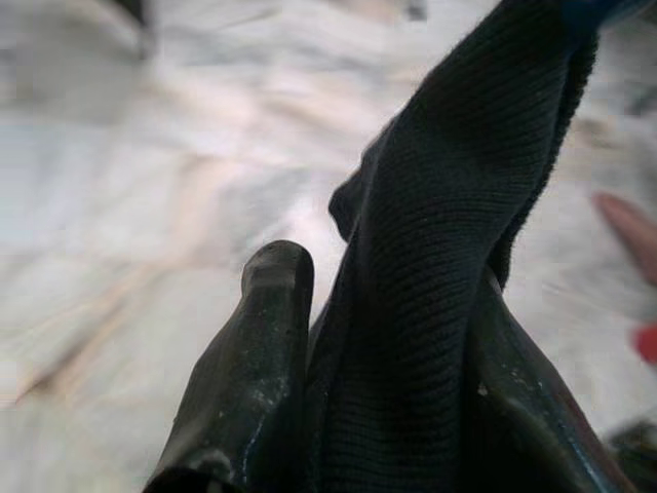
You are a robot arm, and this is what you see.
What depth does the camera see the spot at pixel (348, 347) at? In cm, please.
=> 6.7
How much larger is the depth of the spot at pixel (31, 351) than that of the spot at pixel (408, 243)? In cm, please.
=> 57.8
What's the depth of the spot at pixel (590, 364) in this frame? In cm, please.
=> 76.1
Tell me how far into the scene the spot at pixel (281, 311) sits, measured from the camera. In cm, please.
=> 6.5
